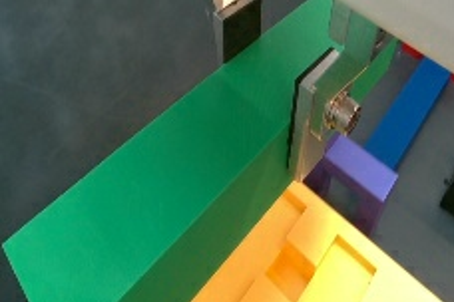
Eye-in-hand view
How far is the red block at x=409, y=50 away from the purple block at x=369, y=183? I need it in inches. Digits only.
11.5
